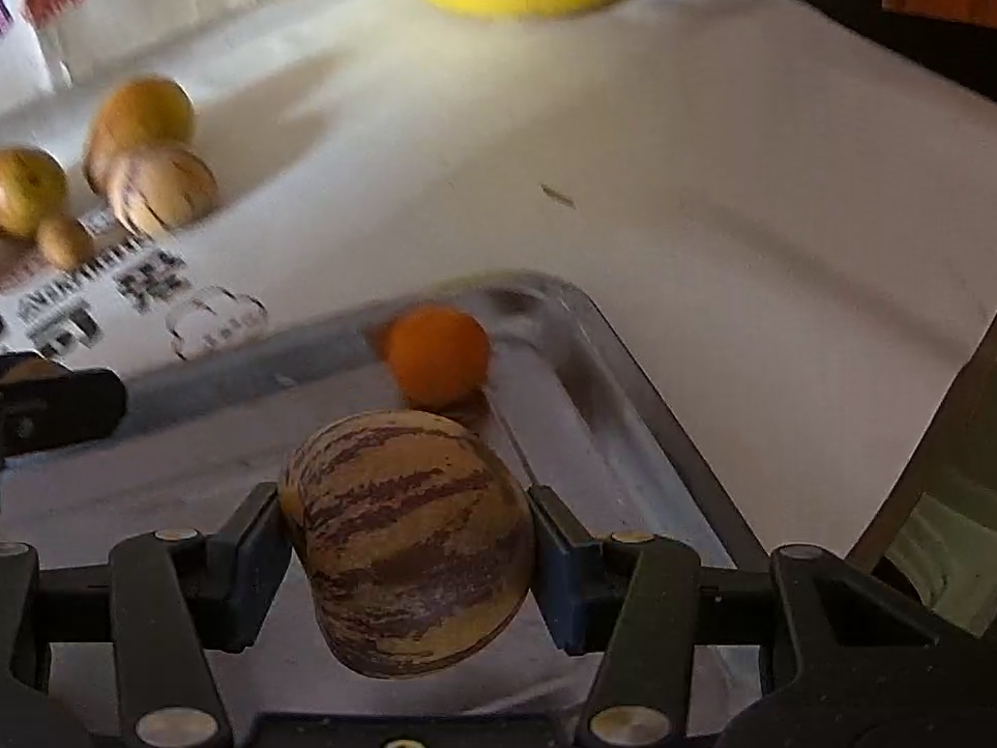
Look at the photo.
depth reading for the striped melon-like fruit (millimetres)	111
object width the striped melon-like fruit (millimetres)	37
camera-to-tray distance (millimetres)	239
